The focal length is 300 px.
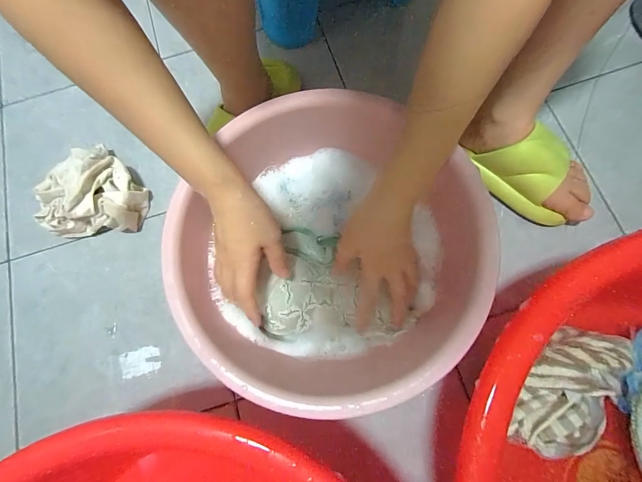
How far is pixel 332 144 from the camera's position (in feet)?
1.358

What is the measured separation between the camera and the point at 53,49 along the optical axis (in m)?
0.220

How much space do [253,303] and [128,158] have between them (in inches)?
15.05

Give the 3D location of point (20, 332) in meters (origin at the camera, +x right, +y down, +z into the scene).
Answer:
(-0.442, 0.135, 0.439)

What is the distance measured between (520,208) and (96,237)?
0.650 m

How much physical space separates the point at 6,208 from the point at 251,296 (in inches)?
19.48

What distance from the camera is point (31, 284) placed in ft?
1.502

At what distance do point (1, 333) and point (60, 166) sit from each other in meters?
0.261

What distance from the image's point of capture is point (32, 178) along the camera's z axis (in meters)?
0.521

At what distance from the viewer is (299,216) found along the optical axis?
0.419m

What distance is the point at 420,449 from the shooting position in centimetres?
38.5

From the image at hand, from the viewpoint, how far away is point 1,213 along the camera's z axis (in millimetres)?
496

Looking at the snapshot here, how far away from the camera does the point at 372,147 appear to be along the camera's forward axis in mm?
404

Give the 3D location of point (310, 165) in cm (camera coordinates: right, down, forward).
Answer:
(-1.6, -10.9, 43.1)

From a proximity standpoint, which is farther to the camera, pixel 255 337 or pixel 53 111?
pixel 53 111

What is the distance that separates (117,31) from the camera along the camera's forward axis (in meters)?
0.230

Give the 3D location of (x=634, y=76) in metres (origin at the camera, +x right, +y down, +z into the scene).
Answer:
(0.499, -0.262, 0.474)

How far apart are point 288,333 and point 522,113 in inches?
15.62

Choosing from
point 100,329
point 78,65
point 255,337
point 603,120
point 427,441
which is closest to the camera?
point 78,65

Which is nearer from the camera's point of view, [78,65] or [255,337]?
[78,65]

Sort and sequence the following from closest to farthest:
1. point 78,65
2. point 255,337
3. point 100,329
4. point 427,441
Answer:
point 78,65 → point 255,337 → point 427,441 → point 100,329

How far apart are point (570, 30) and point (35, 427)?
787 millimetres

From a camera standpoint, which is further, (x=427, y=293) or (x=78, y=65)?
(x=427, y=293)
